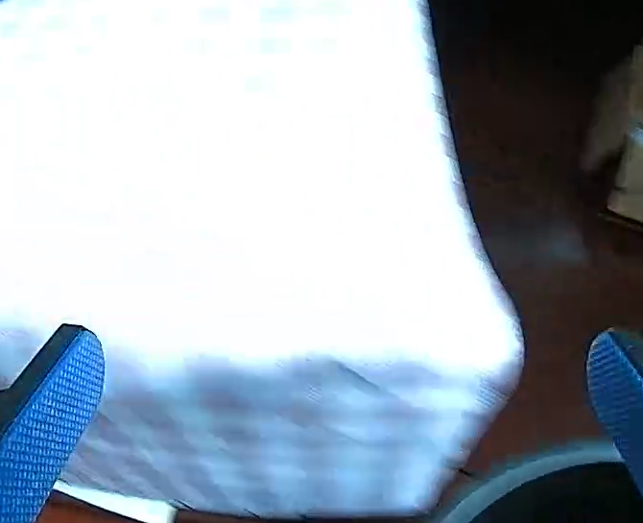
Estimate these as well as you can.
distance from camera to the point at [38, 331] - 169 millimeters
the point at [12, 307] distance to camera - 168 millimeters
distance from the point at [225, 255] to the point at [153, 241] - 24 millimeters
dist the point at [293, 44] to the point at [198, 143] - 69 millimeters
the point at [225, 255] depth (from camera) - 172 millimeters
